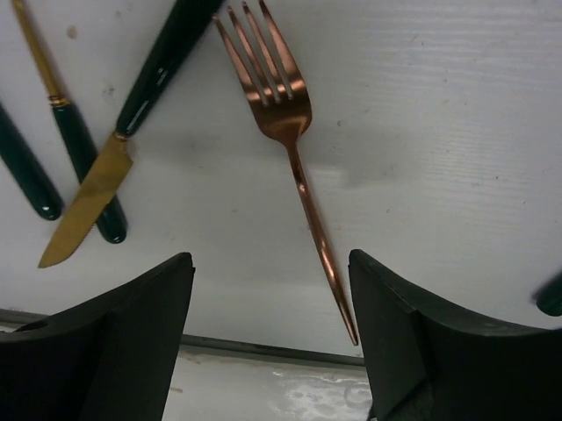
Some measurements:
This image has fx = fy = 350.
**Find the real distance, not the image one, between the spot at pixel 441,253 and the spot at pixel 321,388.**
around 15.7 centimetres

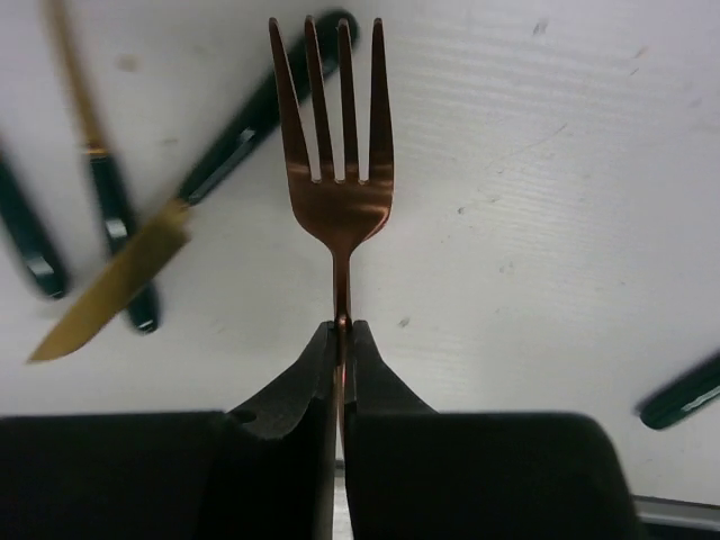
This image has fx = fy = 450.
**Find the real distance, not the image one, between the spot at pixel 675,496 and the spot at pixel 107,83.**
around 38.7 centimetres

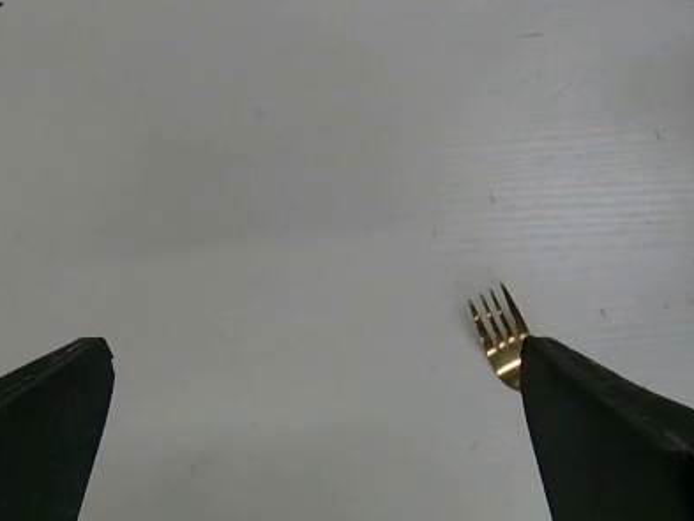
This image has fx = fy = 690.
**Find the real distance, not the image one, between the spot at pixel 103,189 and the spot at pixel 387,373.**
around 18.8 centimetres

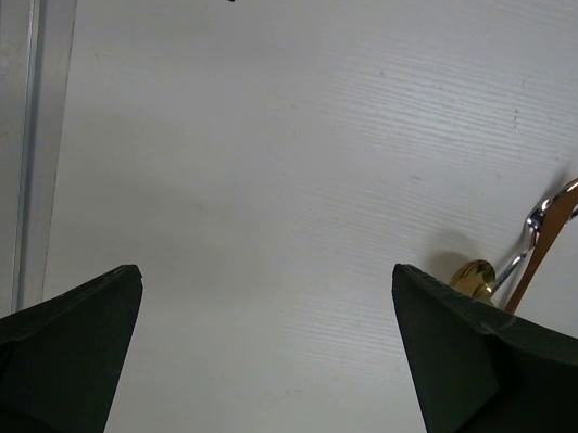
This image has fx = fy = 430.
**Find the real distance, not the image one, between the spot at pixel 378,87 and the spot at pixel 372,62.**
around 1.7 centimetres

